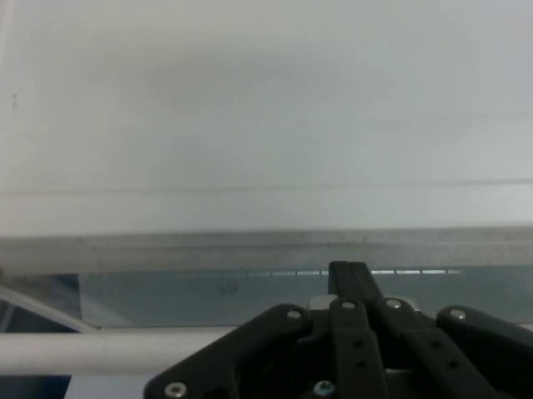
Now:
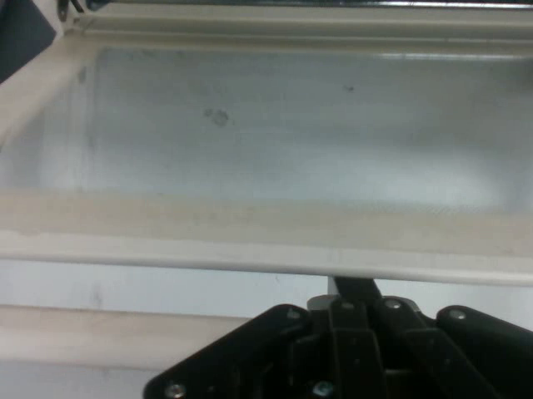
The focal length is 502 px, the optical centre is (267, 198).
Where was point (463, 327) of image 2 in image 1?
on the gripper
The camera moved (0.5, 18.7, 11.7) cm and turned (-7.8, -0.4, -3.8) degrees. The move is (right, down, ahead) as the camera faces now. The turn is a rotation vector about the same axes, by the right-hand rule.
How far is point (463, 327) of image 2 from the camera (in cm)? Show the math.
Same point in image 1: it moves with the camera, so can't triangulate
Estimated depth ≈ 12.8 cm
